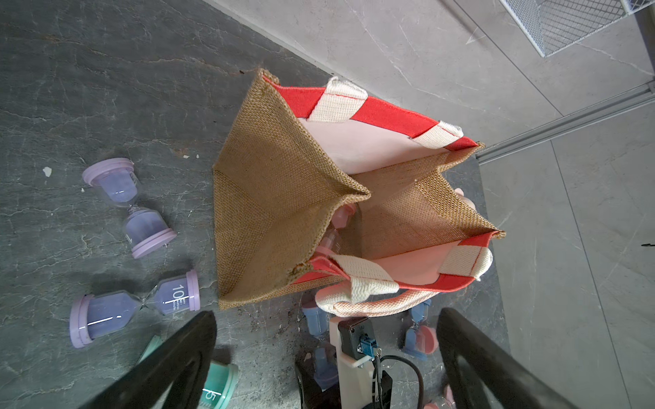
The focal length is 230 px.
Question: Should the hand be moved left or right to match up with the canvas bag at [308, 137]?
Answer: left

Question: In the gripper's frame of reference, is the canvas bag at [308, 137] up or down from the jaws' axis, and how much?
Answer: up 51 mm

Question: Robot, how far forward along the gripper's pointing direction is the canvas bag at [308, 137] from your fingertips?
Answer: 93 mm

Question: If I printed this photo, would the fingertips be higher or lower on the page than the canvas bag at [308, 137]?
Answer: lower

